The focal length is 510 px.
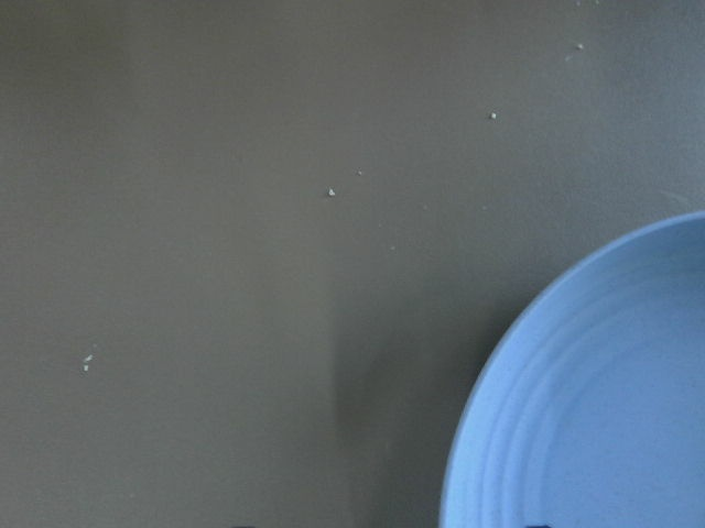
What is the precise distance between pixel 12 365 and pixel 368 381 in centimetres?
13.4

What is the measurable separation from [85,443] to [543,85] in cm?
23.0

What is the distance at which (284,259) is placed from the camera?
20.1cm

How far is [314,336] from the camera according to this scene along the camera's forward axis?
0.20 metres

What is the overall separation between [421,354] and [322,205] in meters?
0.07

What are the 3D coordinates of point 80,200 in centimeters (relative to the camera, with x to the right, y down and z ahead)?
(-10.5, -2.6, 19.8)

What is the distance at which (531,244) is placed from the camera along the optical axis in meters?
0.21

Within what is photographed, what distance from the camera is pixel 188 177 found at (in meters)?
0.20

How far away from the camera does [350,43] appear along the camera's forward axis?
0.690 feet

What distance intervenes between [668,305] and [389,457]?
4.89 inches

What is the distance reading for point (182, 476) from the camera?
0.19 m

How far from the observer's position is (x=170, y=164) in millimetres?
201

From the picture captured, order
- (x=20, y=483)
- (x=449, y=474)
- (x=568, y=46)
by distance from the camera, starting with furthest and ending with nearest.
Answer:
(x=568, y=46) → (x=20, y=483) → (x=449, y=474)

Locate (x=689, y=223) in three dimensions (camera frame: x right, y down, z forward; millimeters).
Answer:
(122, -16, 185)

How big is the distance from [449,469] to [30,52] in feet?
0.73

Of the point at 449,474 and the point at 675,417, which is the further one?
the point at 675,417

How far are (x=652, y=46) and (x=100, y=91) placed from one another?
23.0 cm

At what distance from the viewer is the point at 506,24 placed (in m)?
0.21

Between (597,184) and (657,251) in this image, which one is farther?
(597,184)

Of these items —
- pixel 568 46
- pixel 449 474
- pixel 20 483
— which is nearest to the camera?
pixel 449 474

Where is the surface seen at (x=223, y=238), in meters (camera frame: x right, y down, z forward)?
(-0.051, -0.011, 0.200)

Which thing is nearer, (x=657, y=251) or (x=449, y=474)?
(x=449, y=474)

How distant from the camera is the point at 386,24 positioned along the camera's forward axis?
0.21 meters
